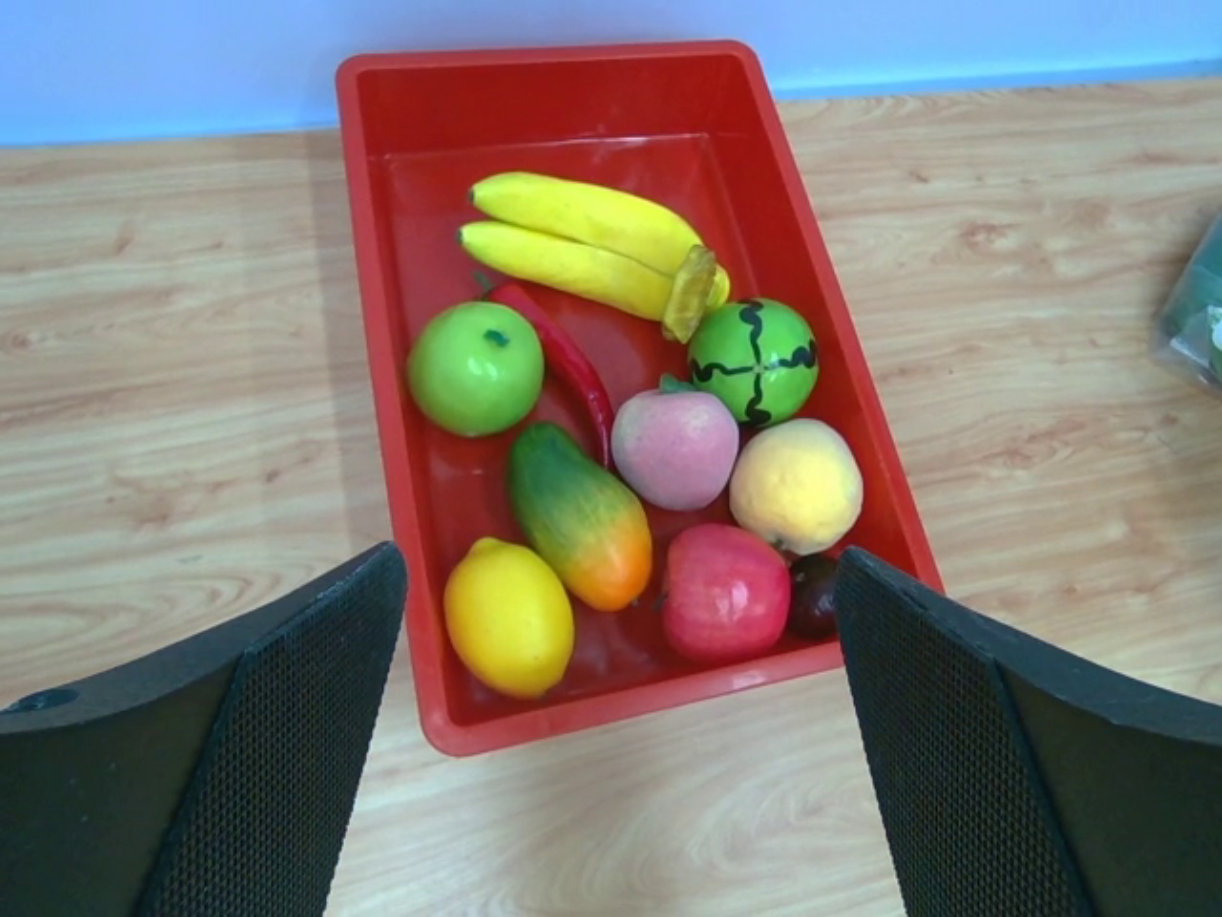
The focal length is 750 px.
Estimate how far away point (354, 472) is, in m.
0.469
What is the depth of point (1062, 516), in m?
0.538
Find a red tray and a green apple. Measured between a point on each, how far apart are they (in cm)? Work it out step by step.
Red tray: at (663, 123), depth ≈ 57.6 cm
Green apple: at (478, 354), depth ≈ 42.3 cm
Difference across the image ≈ 23.2 cm
Depth difference = 57.6 - 42.3 = 15.3 cm
Distance = sqrt(difference across the image^2 + depth difference^2) = sqrt(23.2^2 + 15.3^2) = 27.8 cm
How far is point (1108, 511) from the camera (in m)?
0.545
